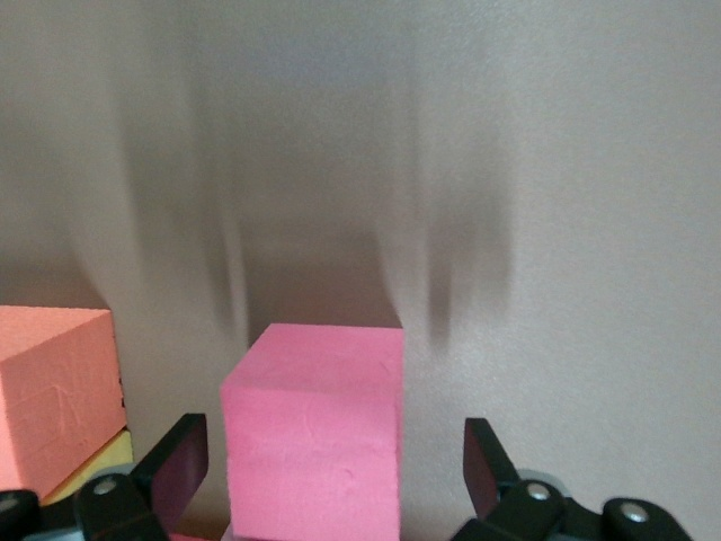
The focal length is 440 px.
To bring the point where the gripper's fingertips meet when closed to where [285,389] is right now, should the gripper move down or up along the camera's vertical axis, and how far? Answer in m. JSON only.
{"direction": "up", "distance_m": 0.026}

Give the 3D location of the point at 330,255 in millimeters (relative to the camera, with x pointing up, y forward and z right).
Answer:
(8, 185, -14)

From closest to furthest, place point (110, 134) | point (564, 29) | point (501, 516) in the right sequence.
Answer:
point (501, 516)
point (564, 29)
point (110, 134)

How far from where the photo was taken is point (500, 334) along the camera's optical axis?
0.185 meters

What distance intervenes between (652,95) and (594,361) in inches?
4.14

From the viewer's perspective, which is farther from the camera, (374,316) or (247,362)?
(374,316)

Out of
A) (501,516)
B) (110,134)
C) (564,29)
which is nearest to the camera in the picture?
(501,516)

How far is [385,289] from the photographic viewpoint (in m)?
0.186

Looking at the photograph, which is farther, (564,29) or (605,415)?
(605,415)

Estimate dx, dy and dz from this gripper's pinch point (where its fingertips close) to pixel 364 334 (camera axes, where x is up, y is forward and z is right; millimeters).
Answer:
(37, 20, 11)

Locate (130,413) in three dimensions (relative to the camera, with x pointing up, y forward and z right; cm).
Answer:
(-6.9, 21.7, -11.7)

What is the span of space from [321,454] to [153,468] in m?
0.050

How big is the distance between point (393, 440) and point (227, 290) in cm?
10.2

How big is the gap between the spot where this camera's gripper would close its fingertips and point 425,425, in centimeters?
5.3

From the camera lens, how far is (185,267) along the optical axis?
7.65 inches

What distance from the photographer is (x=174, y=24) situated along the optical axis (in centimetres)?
16.9

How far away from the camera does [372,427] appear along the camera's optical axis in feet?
0.447

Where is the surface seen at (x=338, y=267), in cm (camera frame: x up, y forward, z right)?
(0.3, 18.6, -1.1)

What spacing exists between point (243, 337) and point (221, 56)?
0.387 ft

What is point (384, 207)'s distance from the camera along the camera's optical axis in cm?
17.8

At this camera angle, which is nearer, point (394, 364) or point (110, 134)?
point (394, 364)

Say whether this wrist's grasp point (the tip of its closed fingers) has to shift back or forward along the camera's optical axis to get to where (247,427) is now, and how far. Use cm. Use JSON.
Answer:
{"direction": "back", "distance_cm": 2.3}

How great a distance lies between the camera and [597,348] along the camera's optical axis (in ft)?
0.596

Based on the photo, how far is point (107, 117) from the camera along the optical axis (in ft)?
0.595

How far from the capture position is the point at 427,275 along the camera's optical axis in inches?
7.18

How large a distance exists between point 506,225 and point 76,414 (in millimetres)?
197

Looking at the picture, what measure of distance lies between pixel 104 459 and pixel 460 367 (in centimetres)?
17.0
